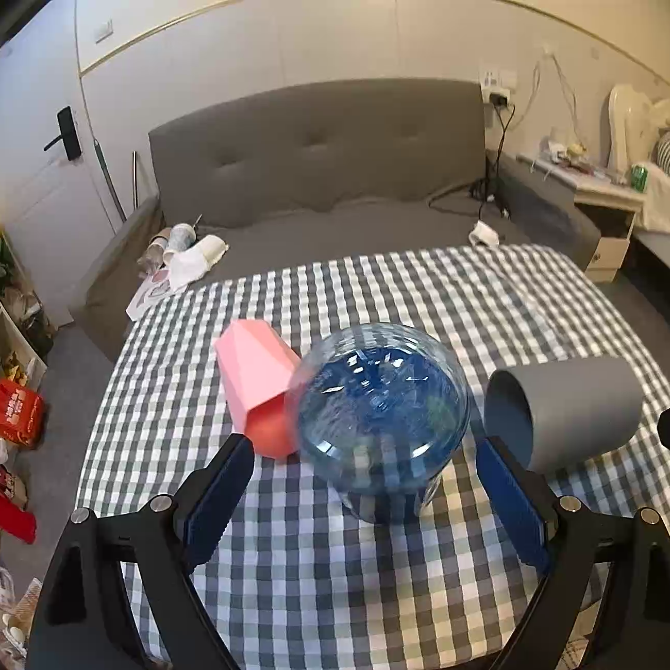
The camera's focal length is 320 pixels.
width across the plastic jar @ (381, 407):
0.065 metres.
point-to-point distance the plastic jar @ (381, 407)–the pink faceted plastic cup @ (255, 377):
0.104 metres.
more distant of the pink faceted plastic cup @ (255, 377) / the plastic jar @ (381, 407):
The pink faceted plastic cup.
